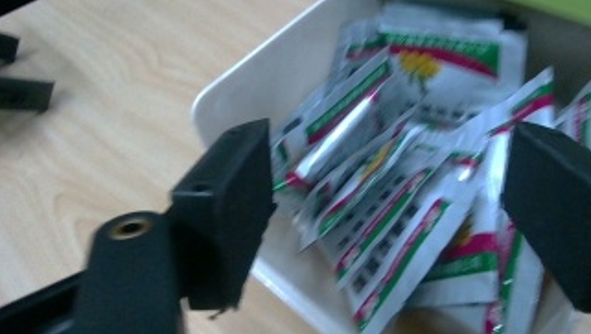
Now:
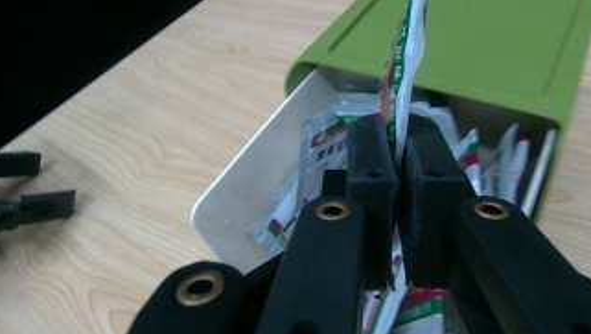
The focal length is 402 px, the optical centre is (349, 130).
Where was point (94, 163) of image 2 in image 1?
[80, 60]
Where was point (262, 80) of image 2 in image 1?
[281, 1]
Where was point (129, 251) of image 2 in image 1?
[107, 159]
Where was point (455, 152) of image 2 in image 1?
[516, 96]
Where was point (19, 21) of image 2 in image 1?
out of view
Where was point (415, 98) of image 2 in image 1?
[485, 17]
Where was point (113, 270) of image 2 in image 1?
[85, 175]
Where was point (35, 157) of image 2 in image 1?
[12, 41]
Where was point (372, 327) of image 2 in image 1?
[397, 273]
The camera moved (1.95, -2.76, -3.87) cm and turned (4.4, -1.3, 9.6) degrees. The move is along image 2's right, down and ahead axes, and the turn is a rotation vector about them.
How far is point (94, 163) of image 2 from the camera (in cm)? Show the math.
Match in image 1: (80, 60)
Lens distortion: small
With the camera's turn undone = (80, 60) rotated by (-4.4, 1.3, -9.6) degrees = (89, 136)
Parallax in y = 136 − 163 = -27 px
Pixels from centre = 136 − 130 = 6 px
Depth = (focal length × move down − pixels from centre × move ahead) ÷ parallax = (402 × (-2.76) − 6 × (-3.87)) ÷ (-27) = (-1109.52 − (-23.22)) ÷ (-27) = -1086.3 ÷ (-27) = 40.2 cm
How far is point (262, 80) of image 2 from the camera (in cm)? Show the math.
Match in image 1: (281, 1)
Lens distortion: small
With the camera's turn undone = (281, 1) rotated by (-4.4, 1.3, -9.6) degrees = (274, 47)
Parallax in y = 47 − 80 = -33 px
Pixels from centre = 47 − 130 = -83 px
Depth = (focal length × move down − pixels from centre × move ahead) ÷ parallax = (402 × (-2.76) − (-83) × (-3.87)) ÷ (-33) = (-1109.52 − 321.21) ÷ (-33) = -1430.73 ÷ (-33) = 43.4 cm
